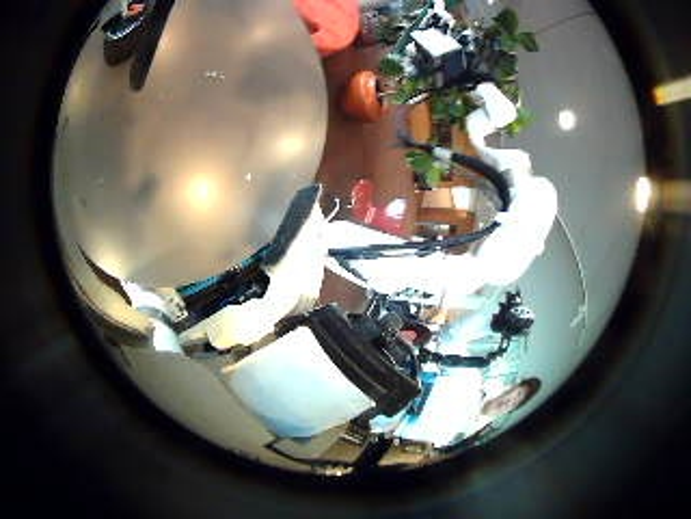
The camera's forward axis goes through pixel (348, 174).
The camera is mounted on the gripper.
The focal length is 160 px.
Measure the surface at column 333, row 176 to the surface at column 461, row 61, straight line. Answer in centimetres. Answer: 175.9
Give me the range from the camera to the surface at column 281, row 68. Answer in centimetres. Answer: 41.2
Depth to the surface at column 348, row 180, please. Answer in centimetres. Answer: 215.4
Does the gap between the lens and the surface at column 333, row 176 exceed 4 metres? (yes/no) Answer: no
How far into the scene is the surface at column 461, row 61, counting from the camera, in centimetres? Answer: 15.7
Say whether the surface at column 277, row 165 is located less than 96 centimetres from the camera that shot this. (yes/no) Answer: yes
